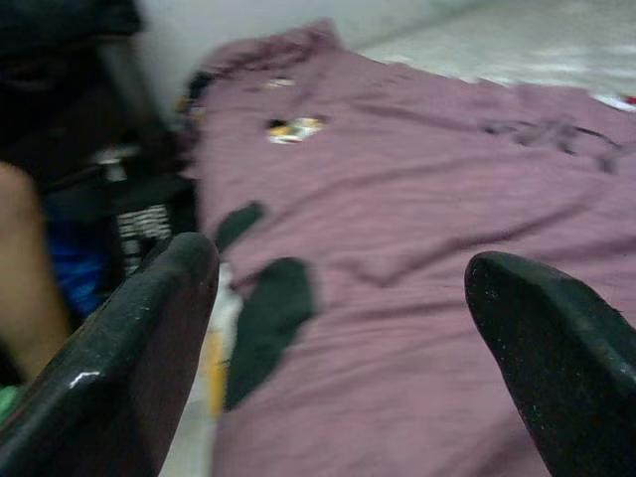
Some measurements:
farther one between the surface at (371,419) and the surface at (134,153)	The surface at (134,153)
closest between the surface at (286,307) and the surface at (150,228)	The surface at (286,307)
distance the surface at (150,228) to the surface at (419,251)	84cm
